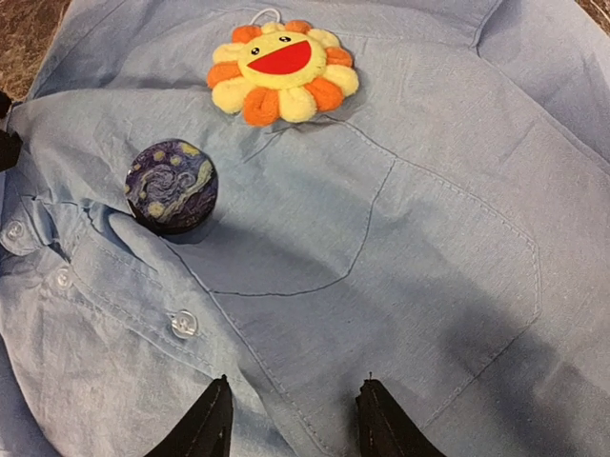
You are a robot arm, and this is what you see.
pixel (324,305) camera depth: 12.9cm
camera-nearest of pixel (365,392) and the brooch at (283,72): pixel (365,392)
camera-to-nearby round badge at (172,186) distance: 14.2cm
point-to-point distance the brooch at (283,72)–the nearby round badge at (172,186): 7.1cm
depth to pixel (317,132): 13.8cm
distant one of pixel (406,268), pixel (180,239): pixel (180,239)
